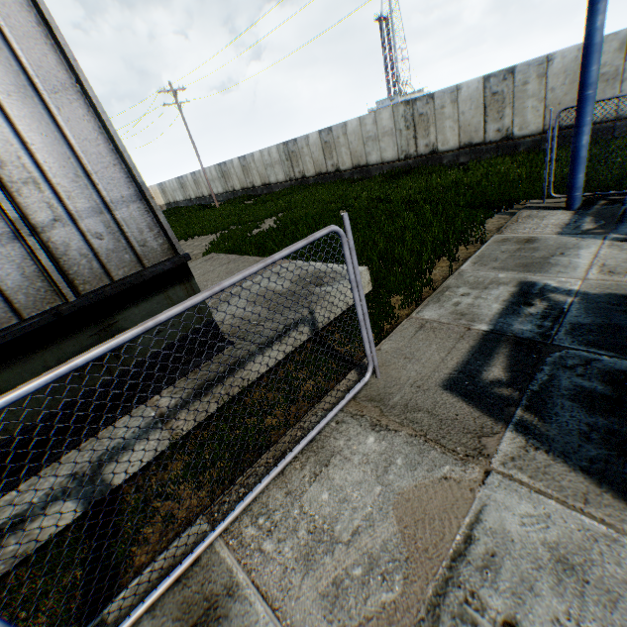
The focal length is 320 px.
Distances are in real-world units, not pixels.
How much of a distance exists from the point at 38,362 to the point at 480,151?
63.4 feet

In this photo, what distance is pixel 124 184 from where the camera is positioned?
4239 mm

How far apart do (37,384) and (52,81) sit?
409 centimetres

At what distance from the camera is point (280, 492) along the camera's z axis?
10.5ft

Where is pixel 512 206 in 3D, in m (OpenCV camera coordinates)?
(5.83, -3.13, 9.26)

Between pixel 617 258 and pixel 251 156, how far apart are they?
2907cm

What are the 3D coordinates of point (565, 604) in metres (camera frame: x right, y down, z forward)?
(1.61, 1.86, 2.03)

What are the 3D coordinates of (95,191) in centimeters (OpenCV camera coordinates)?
(-278, -156, 404)

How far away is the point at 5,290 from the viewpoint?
352 centimetres

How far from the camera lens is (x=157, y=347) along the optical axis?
183 inches

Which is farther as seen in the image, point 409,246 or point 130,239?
point 409,246

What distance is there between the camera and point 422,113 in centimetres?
1723

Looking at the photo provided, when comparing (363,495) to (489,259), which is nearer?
(363,495)

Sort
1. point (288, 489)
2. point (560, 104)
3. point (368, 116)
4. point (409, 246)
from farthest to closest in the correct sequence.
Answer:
1. point (368, 116)
2. point (560, 104)
3. point (409, 246)
4. point (288, 489)

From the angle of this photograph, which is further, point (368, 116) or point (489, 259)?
point (368, 116)

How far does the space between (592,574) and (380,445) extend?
5.70 feet

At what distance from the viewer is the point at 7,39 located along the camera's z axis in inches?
141

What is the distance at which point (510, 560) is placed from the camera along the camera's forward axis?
229cm

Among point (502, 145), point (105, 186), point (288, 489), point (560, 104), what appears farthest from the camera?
point (502, 145)

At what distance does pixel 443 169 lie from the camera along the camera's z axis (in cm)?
1587

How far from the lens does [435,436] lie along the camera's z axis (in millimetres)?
3301

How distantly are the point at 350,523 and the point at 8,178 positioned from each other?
5077mm

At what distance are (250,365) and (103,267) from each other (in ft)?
7.71
